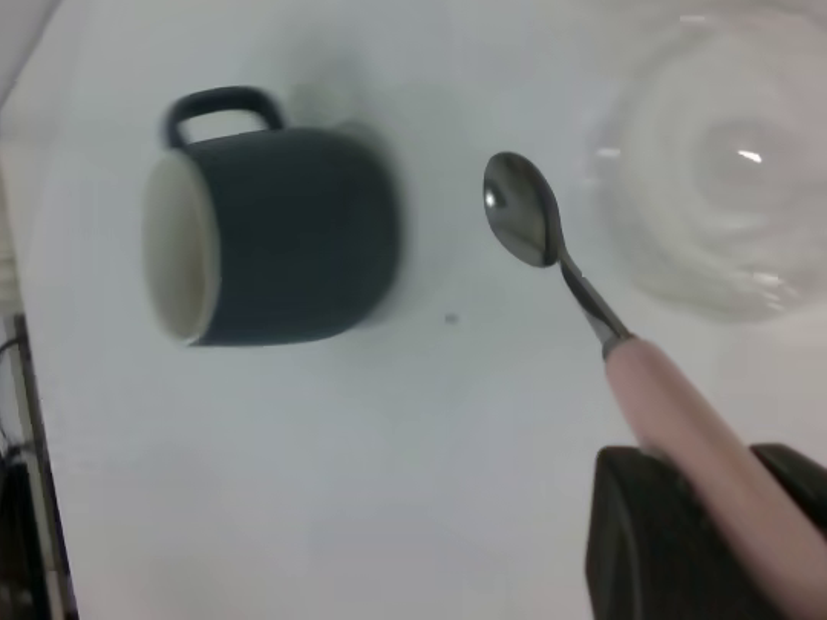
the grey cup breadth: 10.9cm
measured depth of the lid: 26.1cm
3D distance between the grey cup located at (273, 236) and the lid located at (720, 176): 15.8cm
